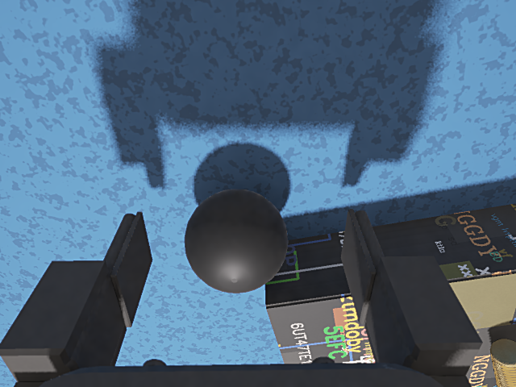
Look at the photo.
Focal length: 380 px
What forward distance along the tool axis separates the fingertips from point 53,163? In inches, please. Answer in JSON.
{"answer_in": 1.0}
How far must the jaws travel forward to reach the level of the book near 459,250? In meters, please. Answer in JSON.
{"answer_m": 0.006}
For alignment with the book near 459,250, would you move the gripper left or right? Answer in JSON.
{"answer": "right"}
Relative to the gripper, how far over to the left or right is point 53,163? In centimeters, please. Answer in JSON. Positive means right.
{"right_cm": -7.6}
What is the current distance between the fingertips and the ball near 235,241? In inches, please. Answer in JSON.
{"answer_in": 0.4}
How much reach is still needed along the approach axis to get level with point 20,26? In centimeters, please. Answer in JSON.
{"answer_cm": 2.2}
